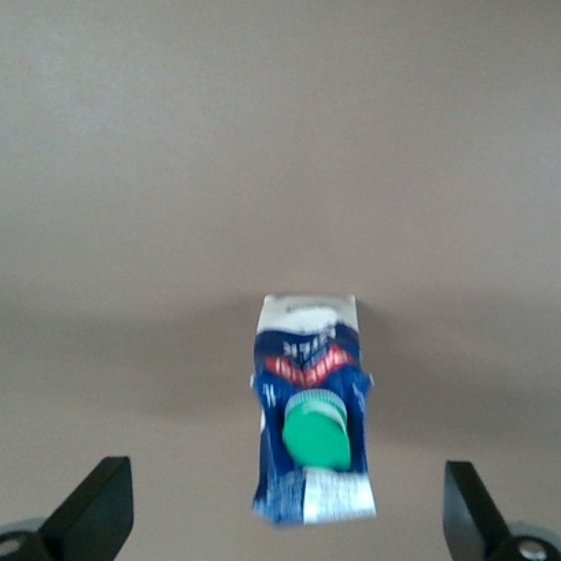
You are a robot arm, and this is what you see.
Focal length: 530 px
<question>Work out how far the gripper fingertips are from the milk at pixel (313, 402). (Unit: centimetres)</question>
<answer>9.1 centimetres</answer>
